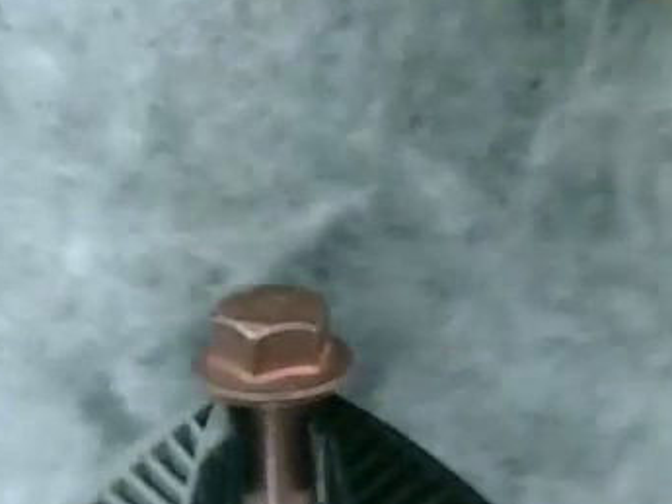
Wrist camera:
Distance of the copper bolt seen at (279, 493) from the lens? Measure in cm. Tell me briefly.
=> Roughly 11.9 cm.
Distance of pixel (0, 183) from the lens? Measure in cm. Tell me briefly.
=> Roughly 12.5 cm.
Distance of pixel (468, 290) from the lens? Measure in cm. Tell me briefly.
=> Roughly 12.7 cm.
Distance of pixel (351, 349) from the lens? Measure in cm. Tell me briefly.
=> Roughly 12.8 cm.
